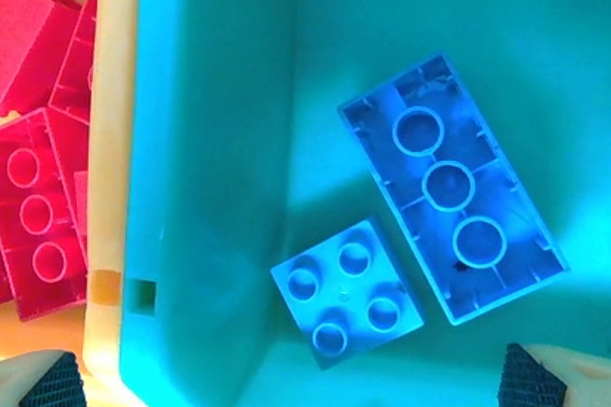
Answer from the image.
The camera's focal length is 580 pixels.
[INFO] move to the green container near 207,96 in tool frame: 1.7 cm left; 3.1 cm up; 4.8 cm forward
